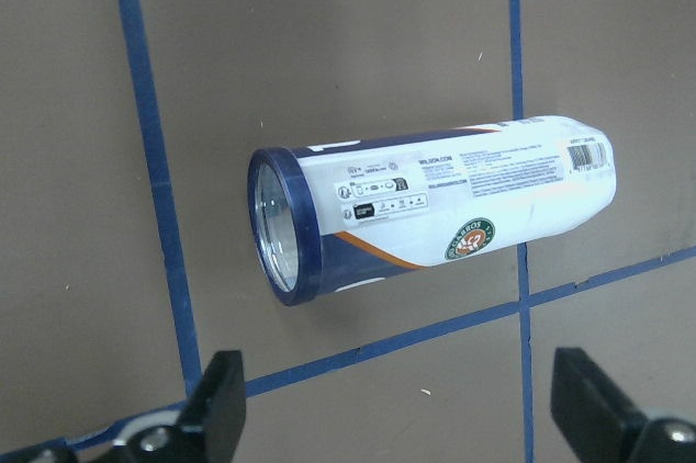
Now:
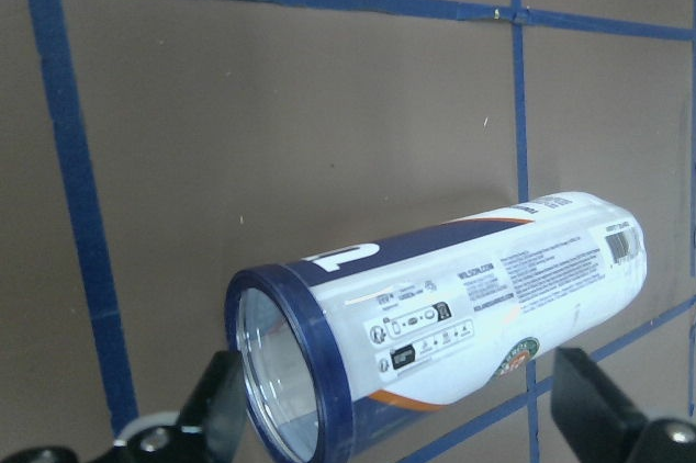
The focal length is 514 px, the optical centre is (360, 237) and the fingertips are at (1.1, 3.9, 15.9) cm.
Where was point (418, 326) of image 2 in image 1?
[379, 191]
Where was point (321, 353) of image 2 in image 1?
[297, 197]
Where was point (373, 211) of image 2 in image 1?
[373, 127]
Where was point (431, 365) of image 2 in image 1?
[388, 222]
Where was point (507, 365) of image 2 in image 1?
[463, 240]
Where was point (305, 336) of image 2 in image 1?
[287, 185]
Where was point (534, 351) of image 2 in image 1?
[490, 234]
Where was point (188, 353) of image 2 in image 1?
[220, 220]
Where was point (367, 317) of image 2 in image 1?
[337, 180]
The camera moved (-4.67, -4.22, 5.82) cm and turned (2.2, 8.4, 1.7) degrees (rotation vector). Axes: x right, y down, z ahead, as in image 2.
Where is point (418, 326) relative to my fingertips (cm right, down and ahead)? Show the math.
In image 1: (379, 191)
Lens distortion: small
Corrected for the turn = (379, 191) rotated by (-2.2, -8.4, -1.7) degrees = (302, 211)
Disparity in x = 302 − 418 = -116 px
Pixels from centre = 302 − 360 = -58 px
Depth = (focal length × move right − pixels from centre × move ahead) / disparity = (514 × (-4.67) − (-58) × 5.82) / (-116) = (-2400.38 − (-337.56)) / (-116) = -2062.82 / (-116) = 17.8 cm
Right of the camera = (x − centre x) × depth / focal length = (418 − 360) × 17.8 / 514 = 2.0 cm
Down from the camera = (y − centre y) × depth / focal length = (326 − 237) × 17.8 / 514 = 3.1 cm
Offset = (right, down, depth) − fingertips = (2.0, 3.1, 17.8) − (1.1, 3.9, 15.9) = (0.9, -0.8, 1.9) cm
Would the fingertips close on that exact spot? no
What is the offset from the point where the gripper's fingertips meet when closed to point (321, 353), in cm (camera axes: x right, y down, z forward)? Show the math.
In image 1: (297, 197)
Lens distortion: small
Corrected for the turn = (297, 197) rotated by (-2.2, -8.4, -1.7) degrees = (218, 219)
Disparity in y = 219 − 353 = -134 px
Pixels from centre = 219 − 237 = -18 px
Depth = (focal length × move down − pixels from centre × move ahead) / disparity = (514 × (-4.22) − (-18) × 5.82) / (-134) = (-2169.08 − (-104.76)) / (-134) = -2064.32 / (-134) = 15.4 cm
Right of the camera = (x − centre x) × depth / focal length = (321 − 360) × 15.4 / 514 = -1.2 cm
Down from the camera = (y − centre y) × depth / focal length = (353 − 237) × 15.4 / 514 = 3.5 cm
Offset = (right, down, depth) − fingertips = (-1.2, 3.5, 15.4) − (1.1, 3.9, 15.9) = (-2.3, -0.4, -0.5) cm
Would the fingertips close on that exact spot? maybe
